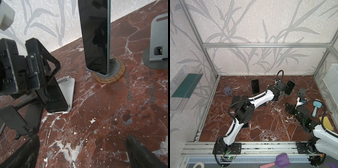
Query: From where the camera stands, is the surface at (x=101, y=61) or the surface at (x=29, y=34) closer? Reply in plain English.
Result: Measured from the camera, the closer of the surface at (x=101, y=61) and the surface at (x=29, y=34) is the surface at (x=101, y=61).
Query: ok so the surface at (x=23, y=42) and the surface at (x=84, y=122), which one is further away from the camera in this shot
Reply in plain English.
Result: Of the surface at (x=23, y=42) and the surface at (x=84, y=122), the more remote from the camera is the surface at (x=23, y=42).
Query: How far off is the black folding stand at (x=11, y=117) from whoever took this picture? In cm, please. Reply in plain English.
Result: The photo places the black folding stand at (x=11, y=117) at a depth of 24.1 cm.
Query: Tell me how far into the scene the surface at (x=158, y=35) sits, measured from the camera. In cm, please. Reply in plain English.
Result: Along the camera's viewing axis, the surface at (x=158, y=35) is 19.4 cm out.
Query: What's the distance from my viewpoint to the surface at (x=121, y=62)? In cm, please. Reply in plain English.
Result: The surface at (x=121, y=62) appears at a camera distance of 27.0 cm.
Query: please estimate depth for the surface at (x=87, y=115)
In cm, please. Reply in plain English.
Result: Seen from the camera, the surface at (x=87, y=115) lies at a depth of 23.5 cm.
